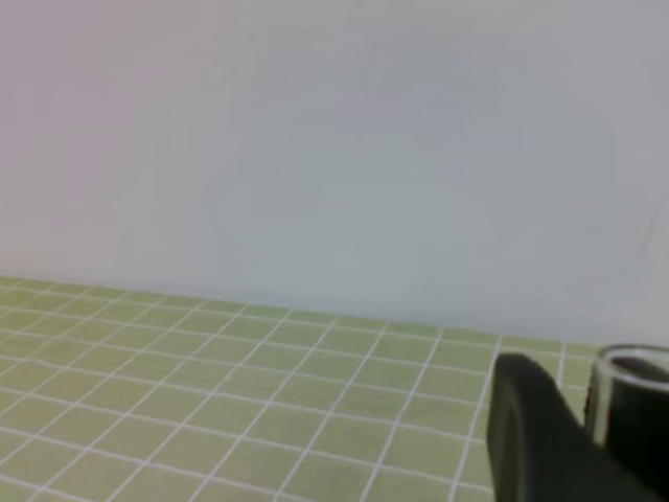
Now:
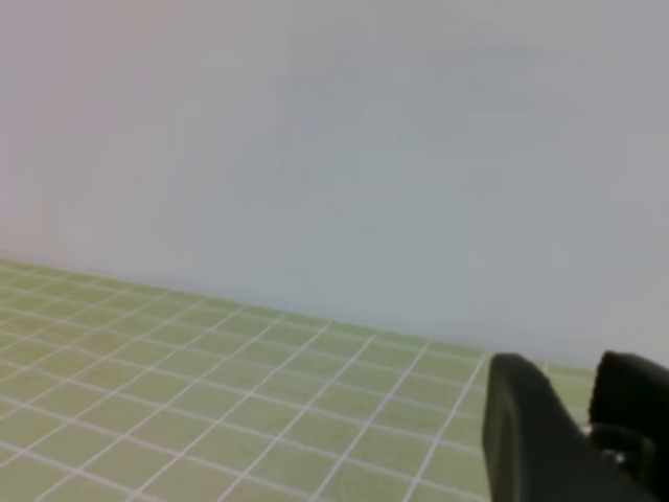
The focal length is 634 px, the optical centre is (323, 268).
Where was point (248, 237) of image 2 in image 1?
[201, 233]
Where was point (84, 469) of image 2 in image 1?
[49, 486]
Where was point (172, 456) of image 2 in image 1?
[137, 465]
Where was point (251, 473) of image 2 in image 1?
[216, 474]
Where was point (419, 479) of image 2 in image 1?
[381, 465]
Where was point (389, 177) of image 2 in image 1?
[335, 164]
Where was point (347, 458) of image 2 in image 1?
[310, 450]
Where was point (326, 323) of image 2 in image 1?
[287, 312]
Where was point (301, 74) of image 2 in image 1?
[238, 66]
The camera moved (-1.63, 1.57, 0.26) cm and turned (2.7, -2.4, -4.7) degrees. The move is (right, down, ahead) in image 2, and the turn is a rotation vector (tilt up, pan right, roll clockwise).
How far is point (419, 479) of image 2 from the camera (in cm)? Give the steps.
Match in image 1: (381, 465)
Lens distortion: small
Corrected for the turn = (381, 465) rotated by (-2.7, 2.4, 4.7) degrees = (391, 504)
Shift in x = 391 - 419 = -28 px
Pixels from centre = 391 - 323 = 68 px
Depth = (focal length * move right - pixels from centre * move ahead) / shift = (634 * (-1.63) - 68 * 0.26) / (-28) = (-1033.42 - 17.68) / (-28) = -1051.1 / (-28) = 37.5 cm
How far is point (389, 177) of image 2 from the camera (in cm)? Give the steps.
Match in image 1: (335, 164)
Lens distortion: small
Corrected for the turn = (335, 164) rotated by (-2.7, 2.4, 4.7) degrees = (369, 197)
Shift in x = 369 - 389 = -20 px
Pixels from centre = 369 - 323 = 46 px
Depth = (focal length * move right - pixels from centre * move ahead) / shift = (634 * (-1.63) - 46 * 0.26) / (-20) = (-1033.42 - 11.96) / (-20) = -1045.38 / (-20) = 52.3 cm
